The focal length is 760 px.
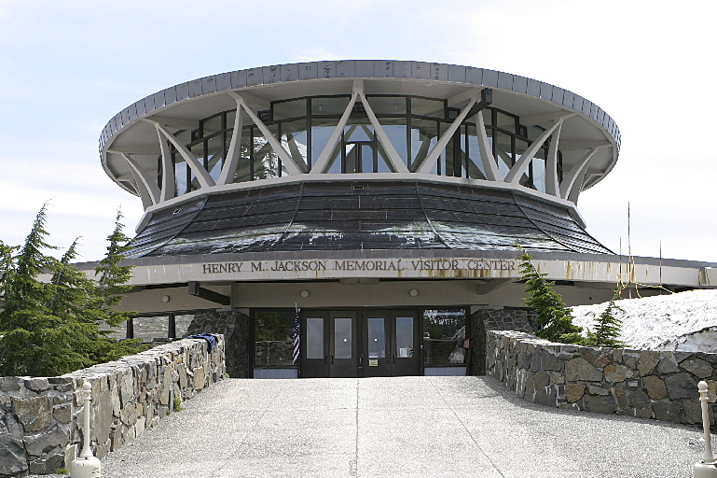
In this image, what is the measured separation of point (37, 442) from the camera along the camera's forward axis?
7.51 m

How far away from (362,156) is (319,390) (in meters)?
12.1

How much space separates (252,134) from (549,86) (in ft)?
32.0

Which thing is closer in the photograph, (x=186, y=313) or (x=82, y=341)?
(x=82, y=341)

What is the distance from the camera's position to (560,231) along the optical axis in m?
24.7

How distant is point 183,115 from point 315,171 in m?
5.90

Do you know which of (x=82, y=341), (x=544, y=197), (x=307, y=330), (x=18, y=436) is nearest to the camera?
(x=18, y=436)

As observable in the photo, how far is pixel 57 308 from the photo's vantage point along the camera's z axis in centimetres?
1113

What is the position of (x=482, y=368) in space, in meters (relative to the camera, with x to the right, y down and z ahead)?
(3.46, 3.60, 21.35)

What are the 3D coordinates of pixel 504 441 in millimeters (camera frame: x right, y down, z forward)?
(1688, 2327, 8823)

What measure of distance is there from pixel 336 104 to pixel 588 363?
50.6ft

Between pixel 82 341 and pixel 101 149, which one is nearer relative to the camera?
pixel 82 341

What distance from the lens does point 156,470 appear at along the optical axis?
7751mm

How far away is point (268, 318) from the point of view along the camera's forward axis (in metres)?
21.8

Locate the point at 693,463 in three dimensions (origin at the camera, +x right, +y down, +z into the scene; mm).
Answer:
(3367, 2255, 7709)

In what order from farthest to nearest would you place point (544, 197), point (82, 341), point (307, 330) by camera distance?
point (544, 197), point (307, 330), point (82, 341)

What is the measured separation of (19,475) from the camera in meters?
7.44

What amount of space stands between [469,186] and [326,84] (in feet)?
18.0

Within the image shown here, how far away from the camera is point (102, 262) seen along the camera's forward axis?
13236mm

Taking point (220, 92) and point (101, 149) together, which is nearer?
point (220, 92)

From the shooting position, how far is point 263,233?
21.3m

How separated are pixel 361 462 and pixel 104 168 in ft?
91.2

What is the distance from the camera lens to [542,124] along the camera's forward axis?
2744 cm
